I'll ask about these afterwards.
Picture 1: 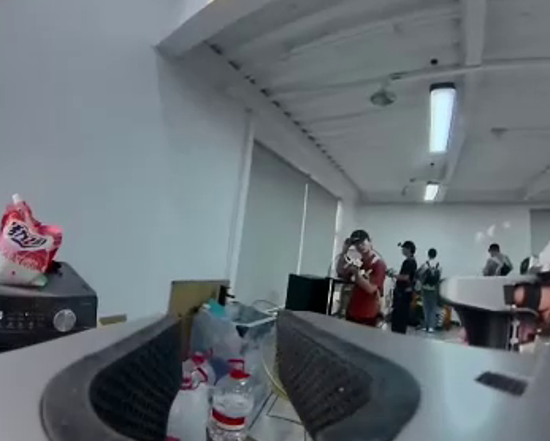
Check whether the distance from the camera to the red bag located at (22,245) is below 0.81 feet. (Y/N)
N
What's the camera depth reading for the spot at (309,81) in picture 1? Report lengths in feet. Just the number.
6.7
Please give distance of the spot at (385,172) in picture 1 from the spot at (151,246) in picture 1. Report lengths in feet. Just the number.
13.3
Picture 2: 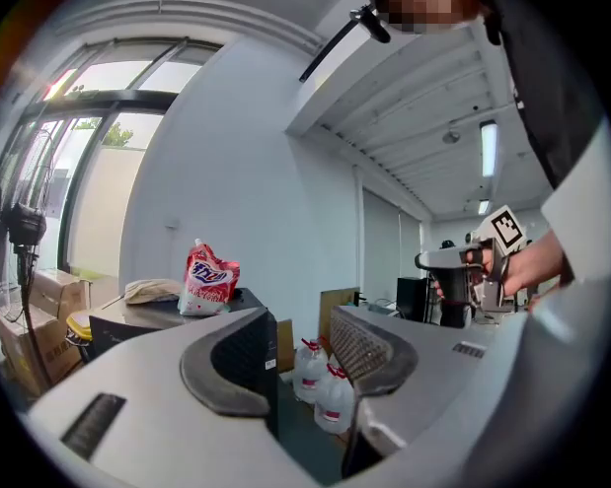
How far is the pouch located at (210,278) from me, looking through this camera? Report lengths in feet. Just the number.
1.5
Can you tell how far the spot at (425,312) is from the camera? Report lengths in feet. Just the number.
6.4
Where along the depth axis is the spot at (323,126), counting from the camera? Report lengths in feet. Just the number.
5.0
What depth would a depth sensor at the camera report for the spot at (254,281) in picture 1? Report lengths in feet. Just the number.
8.9
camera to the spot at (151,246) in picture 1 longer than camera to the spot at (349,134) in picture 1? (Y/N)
N
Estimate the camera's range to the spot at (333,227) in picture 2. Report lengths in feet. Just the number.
5.4
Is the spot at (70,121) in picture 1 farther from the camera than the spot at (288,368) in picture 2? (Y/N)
N
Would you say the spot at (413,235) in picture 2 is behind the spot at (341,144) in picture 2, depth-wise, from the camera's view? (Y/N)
Y
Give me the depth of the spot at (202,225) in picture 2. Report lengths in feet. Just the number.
3.1
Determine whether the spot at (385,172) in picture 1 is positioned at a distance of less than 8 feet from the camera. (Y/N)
N
